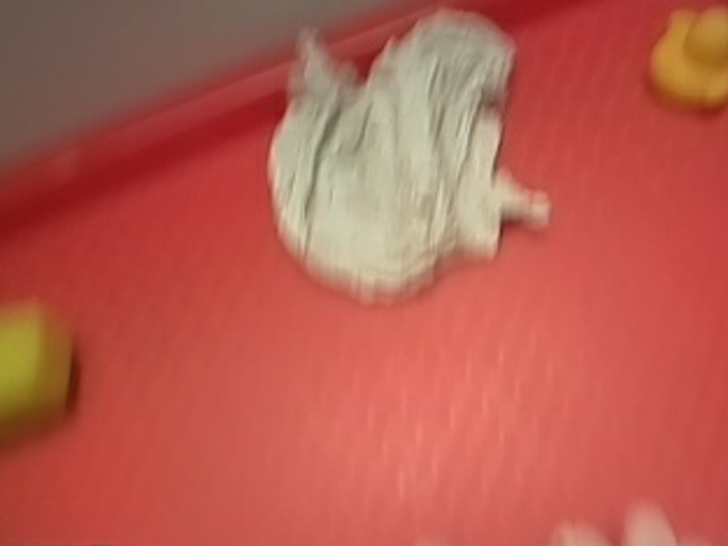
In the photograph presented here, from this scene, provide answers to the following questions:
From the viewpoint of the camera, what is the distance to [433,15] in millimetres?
296

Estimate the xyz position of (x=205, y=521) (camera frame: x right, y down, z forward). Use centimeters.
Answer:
(-5.1, 8.0, 24.6)

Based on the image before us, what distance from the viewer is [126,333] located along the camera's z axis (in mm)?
272

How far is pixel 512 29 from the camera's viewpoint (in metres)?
0.30

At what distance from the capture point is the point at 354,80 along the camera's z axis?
0.29 meters

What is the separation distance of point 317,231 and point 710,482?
156 millimetres

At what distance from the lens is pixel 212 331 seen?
10.57 inches

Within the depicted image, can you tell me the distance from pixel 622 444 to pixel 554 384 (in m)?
0.03

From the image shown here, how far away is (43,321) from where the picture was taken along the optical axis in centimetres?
26.1

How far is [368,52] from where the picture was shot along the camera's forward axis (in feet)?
0.96

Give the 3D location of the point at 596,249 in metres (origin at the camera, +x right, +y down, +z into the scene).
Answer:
(0.081, -0.009, 0.264)

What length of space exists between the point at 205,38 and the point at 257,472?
0.15 meters

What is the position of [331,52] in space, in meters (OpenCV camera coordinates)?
(-0.012, -0.083, 0.294)

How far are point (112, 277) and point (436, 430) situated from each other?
0.13m

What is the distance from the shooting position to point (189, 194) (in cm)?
28.7

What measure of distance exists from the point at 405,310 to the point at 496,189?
53 millimetres

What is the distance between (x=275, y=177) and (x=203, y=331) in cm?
6.0

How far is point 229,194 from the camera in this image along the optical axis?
0.29 m
